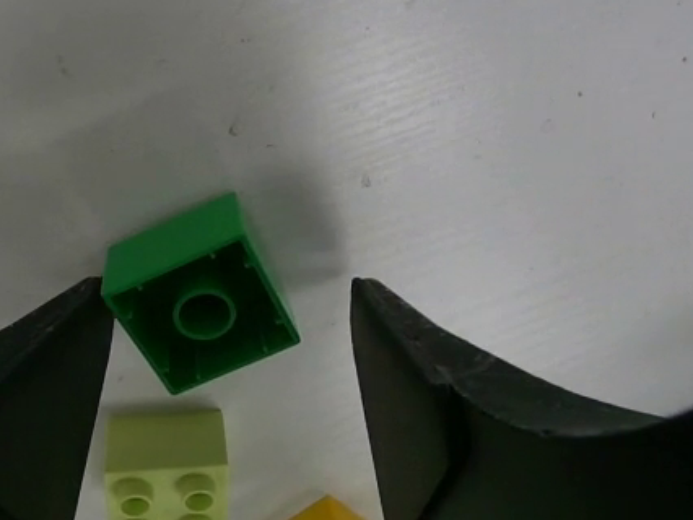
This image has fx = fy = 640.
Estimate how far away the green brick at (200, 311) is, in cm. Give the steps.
True size ≈ 3.6 cm
Endpoints: (159, 223), (228, 371)
Size in pixels = √((228 − 159)² + (371 − 223)²) = 163 px
Distance from the camera = focal length × true size / size in pixels = 640 × 3.6 / 163 = 14.1 cm
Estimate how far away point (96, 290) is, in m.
0.141
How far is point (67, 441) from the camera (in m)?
0.120
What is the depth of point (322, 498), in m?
0.199
